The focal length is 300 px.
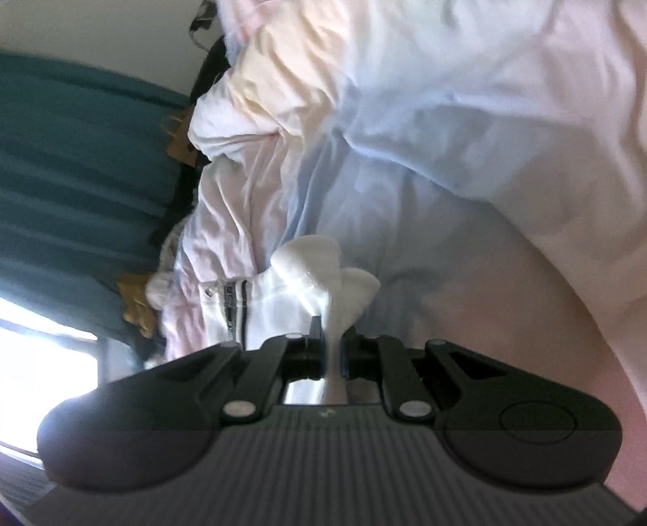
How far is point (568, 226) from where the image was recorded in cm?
10.1

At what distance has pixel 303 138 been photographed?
31.7 cm

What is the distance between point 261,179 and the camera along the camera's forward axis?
37.1 centimetres

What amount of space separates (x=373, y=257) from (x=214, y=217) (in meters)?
0.31

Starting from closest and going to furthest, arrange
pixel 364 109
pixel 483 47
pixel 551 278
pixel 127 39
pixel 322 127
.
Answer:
pixel 551 278
pixel 483 47
pixel 364 109
pixel 322 127
pixel 127 39

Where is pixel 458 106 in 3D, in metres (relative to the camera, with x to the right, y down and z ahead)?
(0.084, -0.095, 0.167)

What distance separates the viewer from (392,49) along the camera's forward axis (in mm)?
198

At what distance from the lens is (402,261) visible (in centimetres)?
18.8

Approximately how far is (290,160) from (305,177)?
0.166ft

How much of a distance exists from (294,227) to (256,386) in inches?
9.36

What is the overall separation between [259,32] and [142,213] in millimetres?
1454

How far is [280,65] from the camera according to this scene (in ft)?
0.94

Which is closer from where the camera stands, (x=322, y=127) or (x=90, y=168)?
(x=322, y=127)

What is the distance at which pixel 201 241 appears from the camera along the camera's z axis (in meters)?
0.46

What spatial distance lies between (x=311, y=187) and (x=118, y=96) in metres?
1.85

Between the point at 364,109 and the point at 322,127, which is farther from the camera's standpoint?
the point at 322,127

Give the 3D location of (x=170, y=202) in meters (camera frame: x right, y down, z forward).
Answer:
(-0.880, -0.276, 1.487)

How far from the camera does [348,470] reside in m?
0.04

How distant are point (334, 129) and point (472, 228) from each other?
18.6cm

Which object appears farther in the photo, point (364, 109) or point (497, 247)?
point (364, 109)

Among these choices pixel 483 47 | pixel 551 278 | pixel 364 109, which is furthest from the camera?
pixel 364 109

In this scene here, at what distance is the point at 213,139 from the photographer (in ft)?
1.78

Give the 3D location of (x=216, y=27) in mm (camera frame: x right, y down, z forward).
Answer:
(-529, -1046, 1035)
